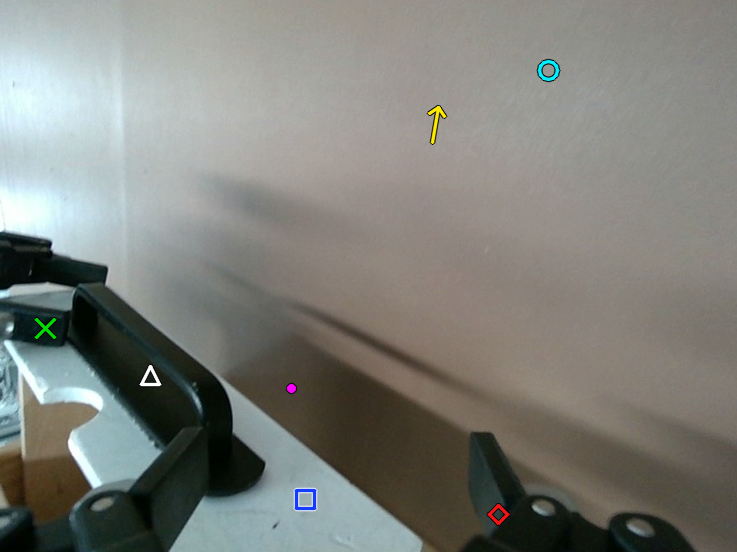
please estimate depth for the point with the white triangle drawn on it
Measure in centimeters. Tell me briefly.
Around 27 centimeters.
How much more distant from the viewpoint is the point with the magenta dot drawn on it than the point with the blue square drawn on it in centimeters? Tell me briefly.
by 16 centimeters
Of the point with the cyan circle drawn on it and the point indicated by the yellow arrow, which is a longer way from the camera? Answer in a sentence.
That would be the point indicated by the yellow arrow.
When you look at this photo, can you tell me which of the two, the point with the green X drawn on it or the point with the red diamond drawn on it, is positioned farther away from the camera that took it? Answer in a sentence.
The point with the green X drawn on it, it's more distant.
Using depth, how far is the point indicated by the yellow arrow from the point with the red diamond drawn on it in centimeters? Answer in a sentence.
They're about 21 centimeters apart.
